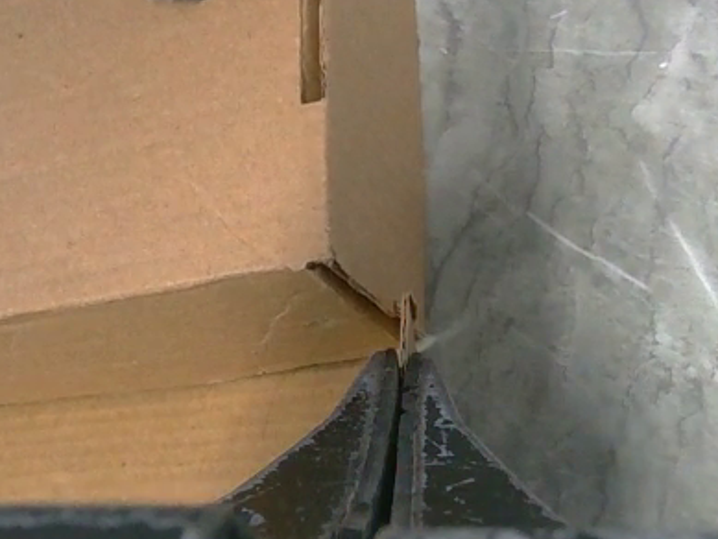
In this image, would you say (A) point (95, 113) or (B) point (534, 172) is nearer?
(A) point (95, 113)

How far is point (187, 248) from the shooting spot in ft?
0.456

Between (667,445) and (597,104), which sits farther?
(597,104)

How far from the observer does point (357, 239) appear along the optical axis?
139 millimetres

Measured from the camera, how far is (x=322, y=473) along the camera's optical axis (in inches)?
3.54

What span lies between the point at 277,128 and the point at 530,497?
0.268 ft

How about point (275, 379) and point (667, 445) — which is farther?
point (275, 379)

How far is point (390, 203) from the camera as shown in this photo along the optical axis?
15.8 cm

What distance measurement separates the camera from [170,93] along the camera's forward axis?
0.152 meters

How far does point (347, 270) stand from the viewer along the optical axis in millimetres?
133

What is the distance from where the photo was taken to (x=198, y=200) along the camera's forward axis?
0.463ft

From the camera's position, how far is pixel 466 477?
0.287 feet

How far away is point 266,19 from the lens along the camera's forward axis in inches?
5.87

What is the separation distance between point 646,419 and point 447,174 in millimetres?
72

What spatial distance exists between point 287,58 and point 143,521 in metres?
0.119

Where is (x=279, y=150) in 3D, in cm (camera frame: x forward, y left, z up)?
(13.8, 1.3, 2.0)

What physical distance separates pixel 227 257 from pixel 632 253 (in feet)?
0.276

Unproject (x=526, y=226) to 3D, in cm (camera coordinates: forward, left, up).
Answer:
(17.5, -3.8, 1.0)

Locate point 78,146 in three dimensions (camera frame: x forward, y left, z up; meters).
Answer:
(0.157, 0.053, 0.023)

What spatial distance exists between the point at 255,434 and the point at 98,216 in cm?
5.7

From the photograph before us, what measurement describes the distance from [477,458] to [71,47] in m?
0.123
